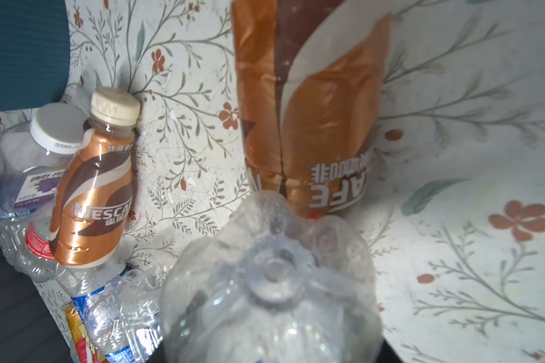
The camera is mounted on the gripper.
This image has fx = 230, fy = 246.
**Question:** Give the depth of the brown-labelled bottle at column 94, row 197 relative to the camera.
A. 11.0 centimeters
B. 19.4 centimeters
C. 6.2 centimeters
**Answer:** B

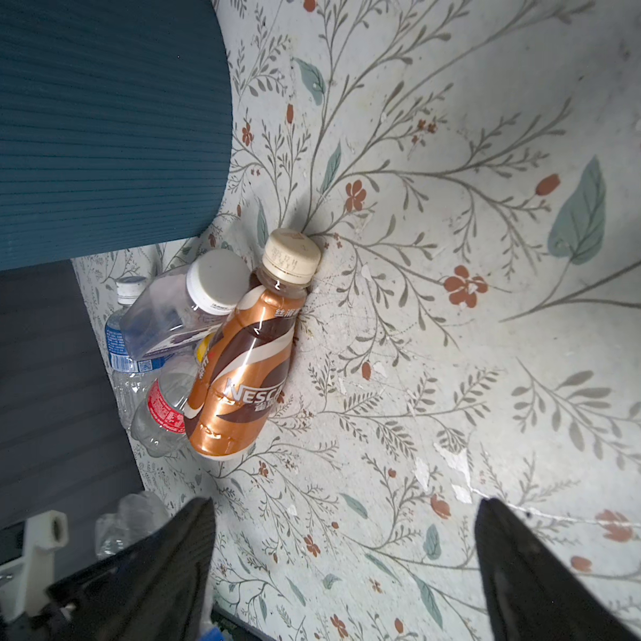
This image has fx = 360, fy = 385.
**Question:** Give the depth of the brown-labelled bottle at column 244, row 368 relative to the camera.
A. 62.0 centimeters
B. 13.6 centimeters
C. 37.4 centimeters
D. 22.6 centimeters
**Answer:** D

